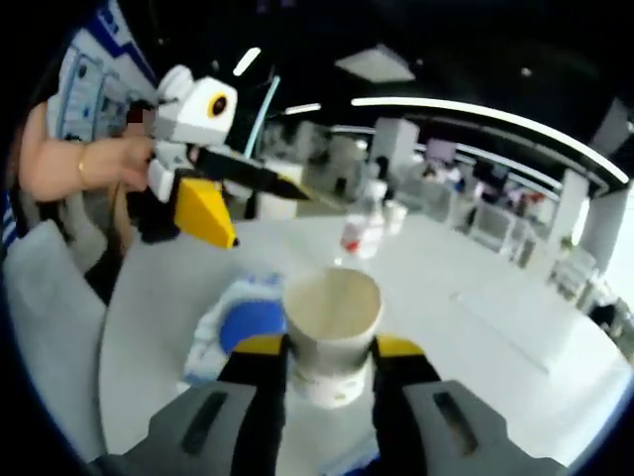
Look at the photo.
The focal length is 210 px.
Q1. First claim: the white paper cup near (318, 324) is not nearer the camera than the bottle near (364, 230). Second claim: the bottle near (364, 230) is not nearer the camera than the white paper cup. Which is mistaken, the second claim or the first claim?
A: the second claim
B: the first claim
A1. B: the first claim

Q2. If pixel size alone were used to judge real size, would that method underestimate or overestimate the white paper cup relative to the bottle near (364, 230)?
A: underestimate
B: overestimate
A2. B: overestimate

